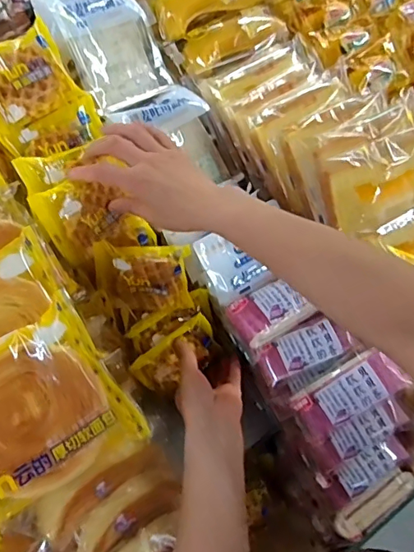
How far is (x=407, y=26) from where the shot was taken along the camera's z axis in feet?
2.147

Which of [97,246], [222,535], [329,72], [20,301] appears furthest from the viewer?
[329,72]

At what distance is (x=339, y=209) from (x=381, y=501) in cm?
35.0

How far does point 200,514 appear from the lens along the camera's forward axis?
0.397 m

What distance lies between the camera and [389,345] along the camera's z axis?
1.221 ft

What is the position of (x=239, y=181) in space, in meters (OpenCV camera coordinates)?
(0.040, -0.117, 0.602)

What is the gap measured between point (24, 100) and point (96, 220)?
152 millimetres

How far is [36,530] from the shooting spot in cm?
43.6

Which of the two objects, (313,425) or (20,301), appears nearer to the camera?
(20,301)

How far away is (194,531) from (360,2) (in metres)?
0.681

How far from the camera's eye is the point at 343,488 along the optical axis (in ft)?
1.846

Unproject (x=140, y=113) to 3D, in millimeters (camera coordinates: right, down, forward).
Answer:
(-79, -191, 567)

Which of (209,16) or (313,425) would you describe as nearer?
(313,425)

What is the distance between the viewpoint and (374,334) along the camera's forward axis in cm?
37.9

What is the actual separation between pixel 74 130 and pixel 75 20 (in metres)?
0.131

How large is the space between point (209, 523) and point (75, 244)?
0.985 ft

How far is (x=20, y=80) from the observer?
504 millimetres

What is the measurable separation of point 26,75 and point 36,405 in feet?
1.122

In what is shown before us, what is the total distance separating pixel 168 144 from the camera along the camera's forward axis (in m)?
0.489

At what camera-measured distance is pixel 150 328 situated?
0.586 meters

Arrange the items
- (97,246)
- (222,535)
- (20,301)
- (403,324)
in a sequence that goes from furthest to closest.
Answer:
(97,246), (20,301), (222,535), (403,324)

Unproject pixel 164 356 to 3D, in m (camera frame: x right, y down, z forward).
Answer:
(-0.051, 0.096, 0.574)

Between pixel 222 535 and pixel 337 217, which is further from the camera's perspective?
pixel 337 217
